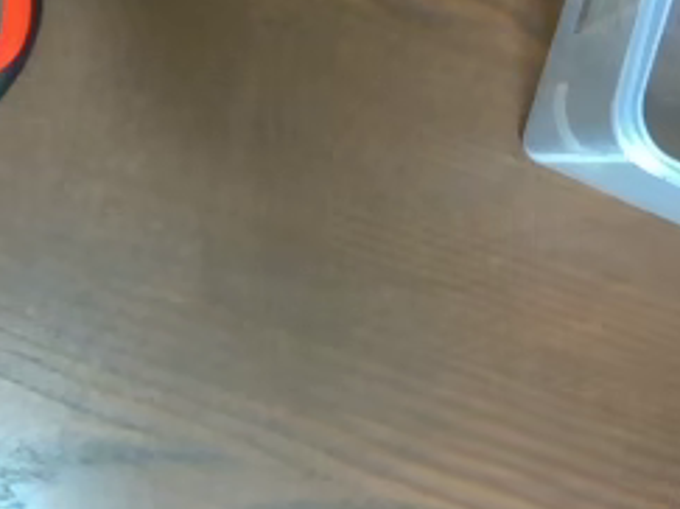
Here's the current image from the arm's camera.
From the lens, the surface at (76, 46) is about 0.327m away.
The depth of the surface at (510, 476) is 0.370m.
The segment joining the surface at (510, 476) and the surface at (20, 160) has a length of 0.224m.
The surface at (303, 110) sits 0.348m from the camera.
